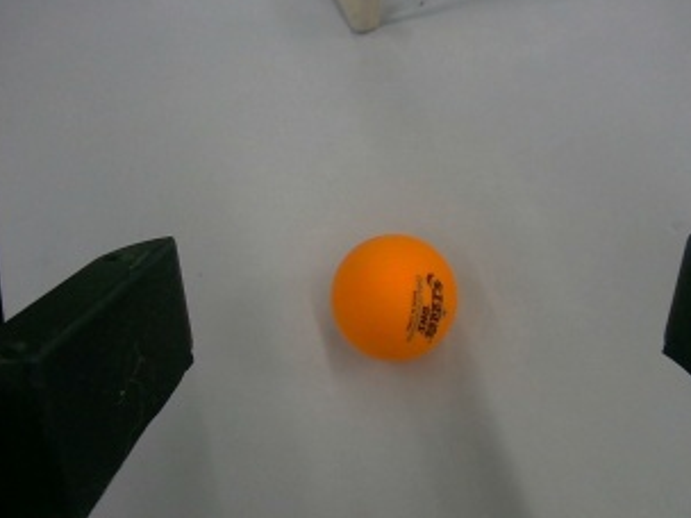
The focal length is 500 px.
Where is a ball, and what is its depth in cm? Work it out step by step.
Position in the image: (396, 296)
Opposite edges: (330, 297), (455, 297)
Size in the image = 455 − 330 = 125 px
Real size ≈ 3.8 cm
Depth = focal length × real size / size in the image = 500 × 3.8 / 125 = 15.2 cm
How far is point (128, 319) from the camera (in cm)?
7.1
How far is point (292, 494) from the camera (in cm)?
15.7
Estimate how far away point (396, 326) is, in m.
0.143
